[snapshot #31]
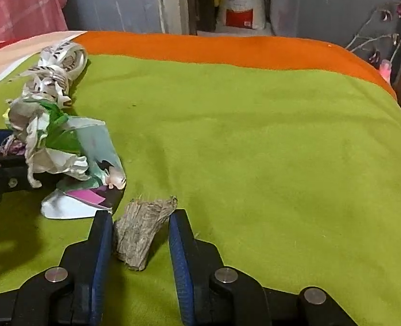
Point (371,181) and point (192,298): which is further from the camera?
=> point (371,181)
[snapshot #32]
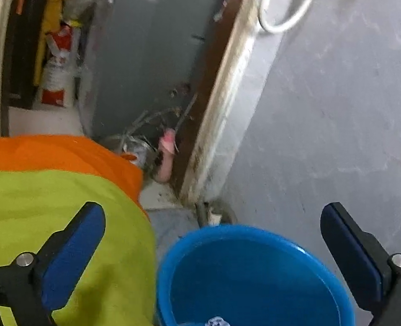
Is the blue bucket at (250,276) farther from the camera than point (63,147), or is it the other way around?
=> blue bucket at (250,276)
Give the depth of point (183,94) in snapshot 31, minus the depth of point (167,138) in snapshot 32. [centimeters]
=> -84.8
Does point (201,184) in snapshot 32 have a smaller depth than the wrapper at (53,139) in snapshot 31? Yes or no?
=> no
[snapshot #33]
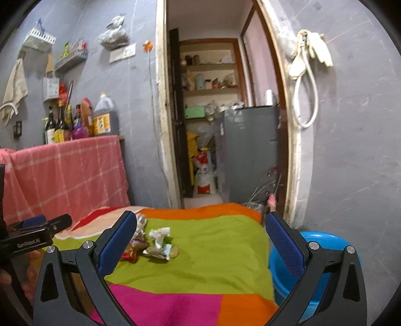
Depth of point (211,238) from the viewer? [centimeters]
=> 27.8
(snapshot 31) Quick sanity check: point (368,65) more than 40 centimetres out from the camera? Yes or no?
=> no
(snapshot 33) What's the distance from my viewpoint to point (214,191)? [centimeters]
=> 175.1
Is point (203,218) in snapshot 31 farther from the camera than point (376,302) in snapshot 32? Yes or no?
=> yes
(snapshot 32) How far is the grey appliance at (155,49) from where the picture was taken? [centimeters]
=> 97.5
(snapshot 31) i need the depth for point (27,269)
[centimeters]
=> 11.0
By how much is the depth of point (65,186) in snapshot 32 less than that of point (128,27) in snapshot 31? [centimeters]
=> 43.5
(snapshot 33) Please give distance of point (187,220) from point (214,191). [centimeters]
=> 141.6
